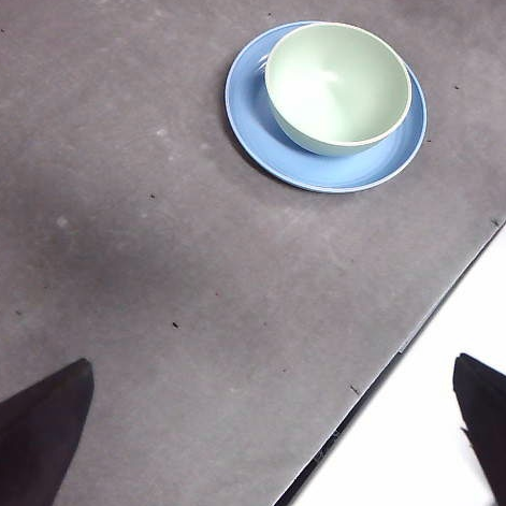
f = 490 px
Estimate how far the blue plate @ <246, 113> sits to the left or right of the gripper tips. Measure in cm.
left 3.0

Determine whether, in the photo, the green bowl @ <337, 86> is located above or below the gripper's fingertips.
above

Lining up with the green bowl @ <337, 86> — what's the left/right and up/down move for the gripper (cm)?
right 6.3 / up 5.6

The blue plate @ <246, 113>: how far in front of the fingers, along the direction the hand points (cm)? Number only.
39.3

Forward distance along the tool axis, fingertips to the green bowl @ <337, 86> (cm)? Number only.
42.8

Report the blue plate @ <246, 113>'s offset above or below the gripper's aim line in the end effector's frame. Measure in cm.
up 3.2

